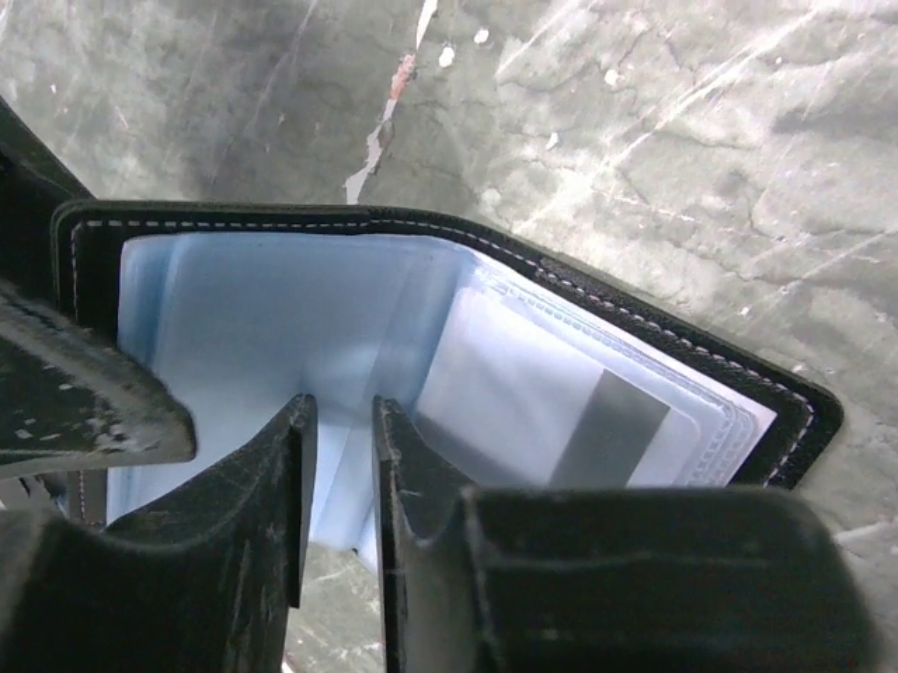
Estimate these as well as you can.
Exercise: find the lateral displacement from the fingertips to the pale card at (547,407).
Right by 44 millimeters

